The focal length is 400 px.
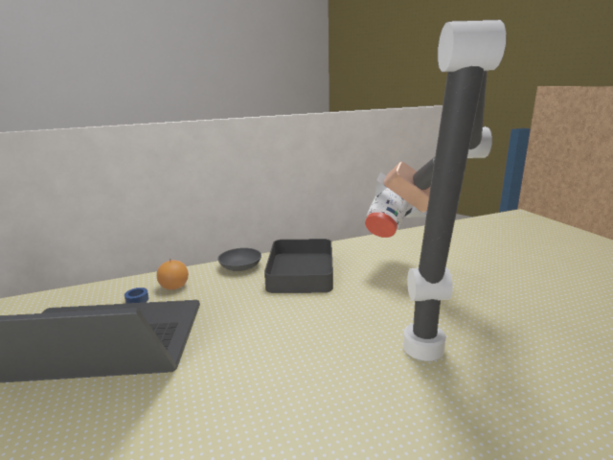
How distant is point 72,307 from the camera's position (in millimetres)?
828

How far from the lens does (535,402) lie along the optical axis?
569 millimetres

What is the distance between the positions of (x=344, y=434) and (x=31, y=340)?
431 millimetres

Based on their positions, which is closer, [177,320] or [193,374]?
[193,374]

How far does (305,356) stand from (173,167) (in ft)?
2.678

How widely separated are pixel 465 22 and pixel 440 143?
137mm

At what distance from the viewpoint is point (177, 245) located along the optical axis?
1340mm

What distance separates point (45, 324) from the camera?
503mm

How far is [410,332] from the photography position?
0.676m

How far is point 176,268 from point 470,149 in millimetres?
637

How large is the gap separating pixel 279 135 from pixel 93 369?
923mm

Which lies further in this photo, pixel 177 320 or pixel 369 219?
pixel 369 219

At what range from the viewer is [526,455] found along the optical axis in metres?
0.491

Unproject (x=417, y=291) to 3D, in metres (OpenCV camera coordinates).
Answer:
(0.169, 0.095, 0.618)

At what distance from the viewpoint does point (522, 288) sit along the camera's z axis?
2.851 ft

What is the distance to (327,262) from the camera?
101.6 centimetres

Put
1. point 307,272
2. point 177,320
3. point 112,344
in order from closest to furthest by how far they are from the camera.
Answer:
point 112,344
point 177,320
point 307,272

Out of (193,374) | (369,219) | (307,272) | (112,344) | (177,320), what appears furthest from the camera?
(307,272)

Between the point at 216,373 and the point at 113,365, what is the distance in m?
0.156

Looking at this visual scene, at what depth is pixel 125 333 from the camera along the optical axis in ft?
1.763

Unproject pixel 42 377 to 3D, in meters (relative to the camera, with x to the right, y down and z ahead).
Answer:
(-0.414, 0.231, 0.635)

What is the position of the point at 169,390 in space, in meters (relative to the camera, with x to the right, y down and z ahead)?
(-0.209, 0.243, 0.613)

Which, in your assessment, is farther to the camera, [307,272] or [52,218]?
[52,218]
